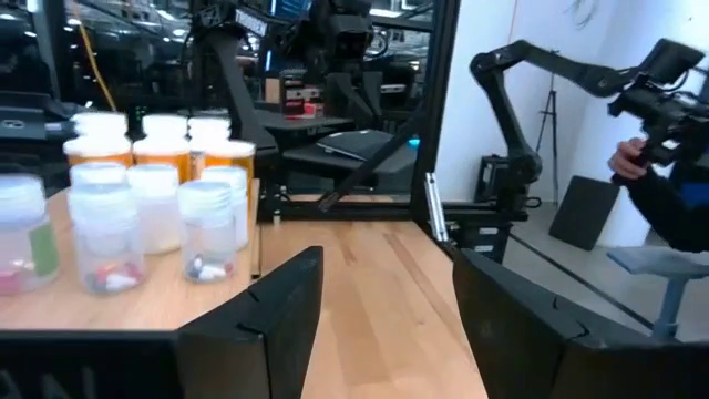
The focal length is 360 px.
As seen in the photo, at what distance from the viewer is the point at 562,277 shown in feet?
7.49

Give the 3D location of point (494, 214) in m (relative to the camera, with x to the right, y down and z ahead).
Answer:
(0.315, 0.026, 0.824)

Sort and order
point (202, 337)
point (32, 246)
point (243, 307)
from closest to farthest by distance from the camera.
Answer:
point (202, 337)
point (243, 307)
point (32, 246)

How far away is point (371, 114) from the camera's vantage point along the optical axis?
44.2 centimetres

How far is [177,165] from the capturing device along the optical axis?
1.053ft

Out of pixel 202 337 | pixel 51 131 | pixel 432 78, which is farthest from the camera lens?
pixel 51 131

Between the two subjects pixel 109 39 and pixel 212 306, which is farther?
pixel 109 39

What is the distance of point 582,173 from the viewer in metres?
2.67

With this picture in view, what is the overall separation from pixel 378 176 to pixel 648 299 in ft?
7.15

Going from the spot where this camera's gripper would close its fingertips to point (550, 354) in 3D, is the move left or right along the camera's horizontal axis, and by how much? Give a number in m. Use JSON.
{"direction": "right", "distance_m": 0.023}

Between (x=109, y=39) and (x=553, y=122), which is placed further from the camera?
(x=553, y=122)

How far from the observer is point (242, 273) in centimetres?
24.4

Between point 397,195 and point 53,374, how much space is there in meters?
0.84

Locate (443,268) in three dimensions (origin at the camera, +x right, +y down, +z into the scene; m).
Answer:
(0.143, 0.109, 0.597)

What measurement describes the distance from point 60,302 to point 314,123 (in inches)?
36.37

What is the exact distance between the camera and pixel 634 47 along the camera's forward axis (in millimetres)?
2266

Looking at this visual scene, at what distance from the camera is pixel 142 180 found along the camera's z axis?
0.25 metres

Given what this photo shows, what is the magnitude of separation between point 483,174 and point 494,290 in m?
3.06

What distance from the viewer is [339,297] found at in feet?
1.60

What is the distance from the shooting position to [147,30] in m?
2.49

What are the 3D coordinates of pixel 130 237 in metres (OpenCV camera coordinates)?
(-0.141, 0.021, 0.221)

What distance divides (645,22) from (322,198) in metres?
2.60

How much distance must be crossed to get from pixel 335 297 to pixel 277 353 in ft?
1.44

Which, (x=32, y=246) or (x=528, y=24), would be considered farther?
(x=528, y=24)

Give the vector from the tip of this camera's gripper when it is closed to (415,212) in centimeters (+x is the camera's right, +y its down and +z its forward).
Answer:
(11.7, 0.1, 67.6)

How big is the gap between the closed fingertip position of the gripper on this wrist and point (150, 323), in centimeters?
14.6

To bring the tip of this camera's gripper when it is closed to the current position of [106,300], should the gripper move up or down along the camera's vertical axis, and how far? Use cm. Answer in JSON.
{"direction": "down", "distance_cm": 3.6}
